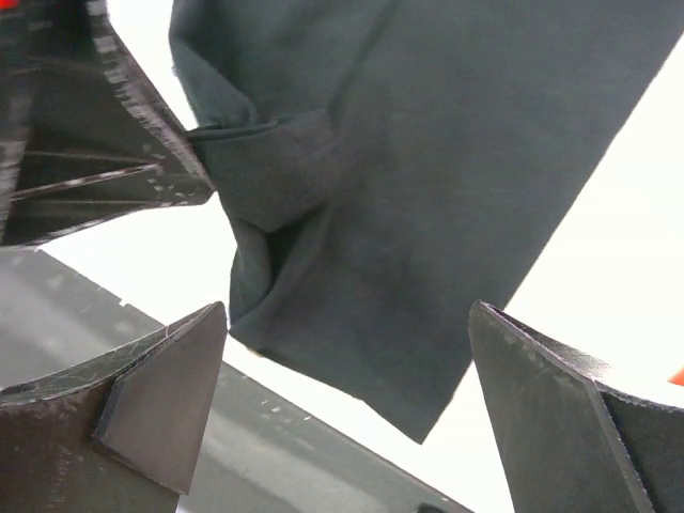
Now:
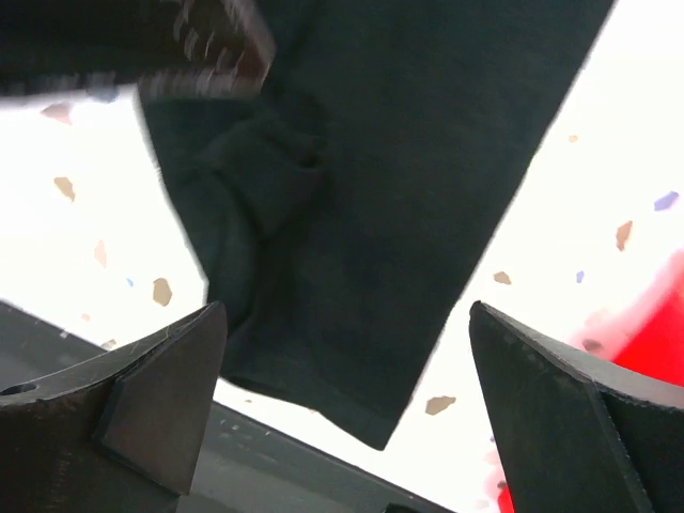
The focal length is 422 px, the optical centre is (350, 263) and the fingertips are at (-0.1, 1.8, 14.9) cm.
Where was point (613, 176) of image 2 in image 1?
out of view
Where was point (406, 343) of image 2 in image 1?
[455, 336]
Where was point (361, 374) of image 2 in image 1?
[407, 365]
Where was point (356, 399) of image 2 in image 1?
[399, 390]
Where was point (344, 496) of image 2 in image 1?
[377, 490]
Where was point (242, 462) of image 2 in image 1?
[278, 444]
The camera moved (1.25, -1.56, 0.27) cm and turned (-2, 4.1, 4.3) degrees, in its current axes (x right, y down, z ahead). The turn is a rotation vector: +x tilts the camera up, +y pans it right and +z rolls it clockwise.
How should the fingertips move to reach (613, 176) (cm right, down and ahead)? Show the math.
In image 1: out of view, so can't triangulate
Depth ≈ 21.6 cm
Right of the camera ≈ 13.7 cm
Down from the camera ≈ -4.5 cm
From the fingertips = (right, down, depth) - fingertips = (13.7, -4.5, 21.6) - (-0.1, 1.8, 14.9) = (13.8, -6.3, 6.7) cm
Between the fingers? no
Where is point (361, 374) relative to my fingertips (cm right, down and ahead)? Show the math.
In image 1: (407, 365)
Lens distortion: small
Corrected for the turn = (407, 365) rotated by (2, -4.1, -4.3) degrees = (383, 345)
Shift in y = 345 - 374 = -29 px
Pixels from centre = 345 - 263 = 82 px
Depth = (focal length · move down - pixels from centre · move ahead) / shift = (422 · (-1.56) - 82 · 0.27) / (-29) = (-658.32 - 22.14) / (-29) = -680.46 / (-29) = 23.5 cm
Right of the camera = (x - centre x) · depth / focal length = (361 - 350) · 23.5 / 422 = 0.6 cm
Down from the camera = (y - centre y) · depth / focal length = (374 - 263) · 23.5 / 422 = 6.2 cm
From the fingertips = (right, down, depth) - fingertips = (0.6, 6.2, 23.5) - (-0.1, 1.8, 14.9) = (0.7, 4.4, 8.6) cm
Between the fingers? no
